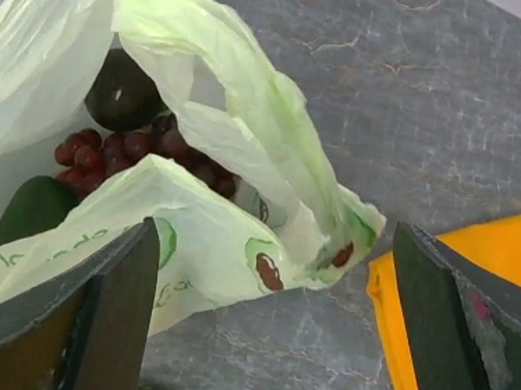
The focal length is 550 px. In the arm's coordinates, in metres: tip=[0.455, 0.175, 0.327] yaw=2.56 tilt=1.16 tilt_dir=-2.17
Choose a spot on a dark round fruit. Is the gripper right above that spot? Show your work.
Dark round fruit: pixel (126, 91)
Going straight down, the gripper lands at: (267, 277)
Error right in the picture ≈ -0.103 m
Error up in the picture ≈ 0.145 m
Picture right, in the arm's axes = (cos(yaw), sin(yaw)) = (cos(2.56), sin(2.56)) = (-0.836, 0.549)
Picture up, in the arm's axes = (-sin(yaw), cos(yaw)) = (-0.549, -0.836)
Move = error right × picture right + error up × picture up = -0.103 × (-0.836, 0.549) + 0.145 × (-0.549, -0.836) = (0.007, -0.178) m
Target = tip + move = (0.455, 0.175) + (0.007, -0.178) = (0.462, -0.003) m
Distance to move = √(0.007² + (-0.178)²) = 0.178 m
Lined up (within 0.02 m)? 0.178 ≥ 0.02, so no
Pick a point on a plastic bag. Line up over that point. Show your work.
Plastic bag: pixel (174, 243)
Going straight down, the gripper lands at: (267, 277)
Error right in the picture ≈ -0.053 m
Error up in the picture ≈ 0.024 m
Picture right, in the arm's axes = (cos(yaw), sin(yaw)) = (cos(2.56), sin(2.56)) = (-0.836, 0.549)
Picture up, in the arm's axes = (-sin(yaw), cos(yaw)) = (-0.549, -0.836)
Move = error right × picture right + error up × picture up = -0.053 × (-0.836, 0.549) + 0.024 × (-0.549, -0.836) = (0.031, -0.049) m
Target = tip + move = (0.455, 0.175) + (0.031, -0.049) = (0.486, 0.126) m
Distance to move = √(0.031² + (-0.049)²) = 0.058 m
Lined up already (within 0.02 m)? 0.058 ≥ 0.02, so no
